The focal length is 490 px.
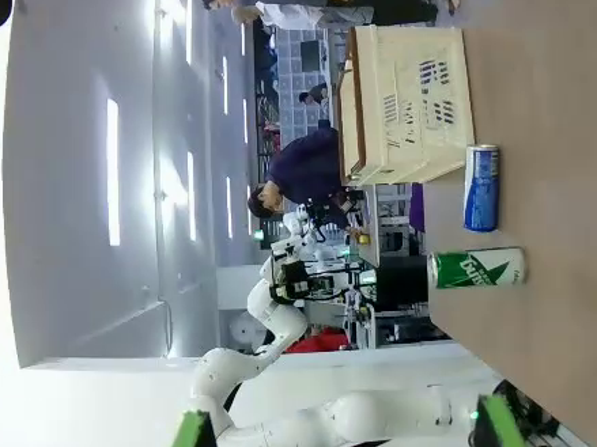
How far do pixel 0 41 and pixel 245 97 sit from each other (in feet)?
14.064

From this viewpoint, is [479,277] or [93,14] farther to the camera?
[93,14]

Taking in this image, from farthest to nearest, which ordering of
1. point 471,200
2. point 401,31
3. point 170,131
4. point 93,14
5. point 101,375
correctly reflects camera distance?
point 170,131 → point 93,14 → point 101,375 → point 401,31 → point 471,200

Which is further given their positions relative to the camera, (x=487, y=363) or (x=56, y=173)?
(x=56, y=173)

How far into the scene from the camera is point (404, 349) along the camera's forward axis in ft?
7.055

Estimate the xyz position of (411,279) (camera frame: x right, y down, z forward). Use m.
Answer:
(0.725, 0.354, 3.091)

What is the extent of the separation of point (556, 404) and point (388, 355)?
5.221 feet

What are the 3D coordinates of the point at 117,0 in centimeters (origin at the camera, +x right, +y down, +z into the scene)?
(-133.9, -166.9, 324.2)

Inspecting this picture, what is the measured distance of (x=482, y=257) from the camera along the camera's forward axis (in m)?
0.635

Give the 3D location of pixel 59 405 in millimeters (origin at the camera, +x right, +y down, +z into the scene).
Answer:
(-1067, 791, 1899)

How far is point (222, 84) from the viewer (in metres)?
5.944

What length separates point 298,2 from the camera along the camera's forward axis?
2891 millimetres

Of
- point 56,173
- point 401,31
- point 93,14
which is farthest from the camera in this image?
point 93,14

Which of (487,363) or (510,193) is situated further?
(487,363)

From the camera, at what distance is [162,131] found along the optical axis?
4.313m

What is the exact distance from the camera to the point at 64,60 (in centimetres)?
251.5

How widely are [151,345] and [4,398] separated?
6.129 ft

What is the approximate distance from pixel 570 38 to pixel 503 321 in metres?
0.442

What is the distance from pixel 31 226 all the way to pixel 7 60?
0.811m

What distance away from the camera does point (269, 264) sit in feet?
4.042

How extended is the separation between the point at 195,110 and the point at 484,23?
200.68 inches

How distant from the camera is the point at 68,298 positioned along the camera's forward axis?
249.2cm

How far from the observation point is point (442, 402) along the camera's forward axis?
976 millimetres
